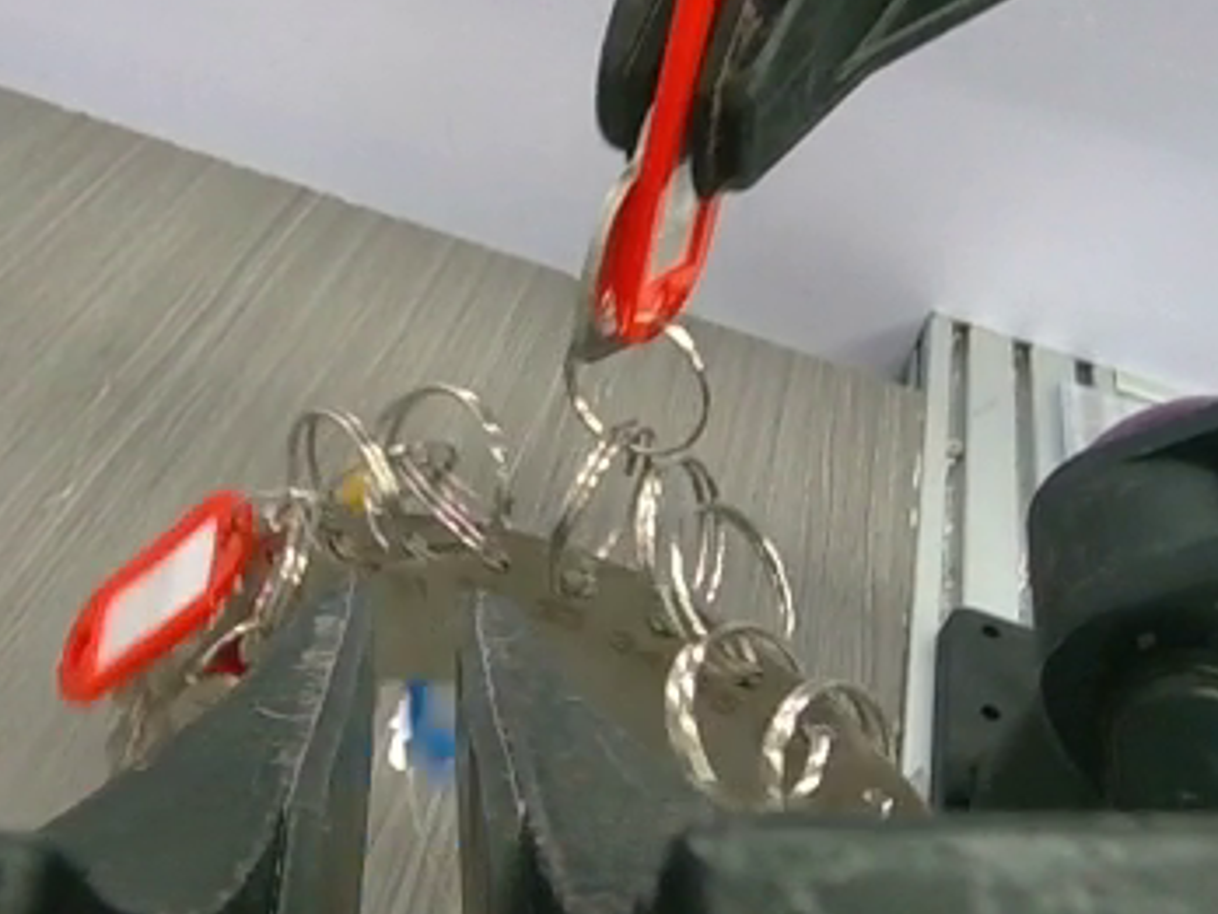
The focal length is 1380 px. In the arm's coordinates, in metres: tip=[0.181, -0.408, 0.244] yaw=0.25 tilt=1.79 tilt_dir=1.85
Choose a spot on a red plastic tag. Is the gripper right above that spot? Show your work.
Red plastic tag: pixel (666, 134)
Where the gripper would land: below the image
Offset right in the image ~ 0.018 m
Offset up in the image ~ 0.012 m
Image right, in the arm's axes = (cos(yaw), sin(yaw)) = (cos(0.25), sin(0.25)) = (0.969, 0.247)
Image up, in the arm's axes = (-sin(yaw), cos(yaw)) = (-0.247, 0.969)
Move = offset right * image right + offset up * image up = 0.018 * (0.969, 0.247) + 0.012 * (-0.247, 0.969) = (0.014, 0.016) m
Target = tip + move = (0.181, -0.408) + (0.014, 0.016) = (0.195, -0.392) m
Length of the move = sqrt(0.014**2 + 0.016**2) = 0.021 m
Lined up (within 0.02 m)? 0.021 >= 0.02, so no
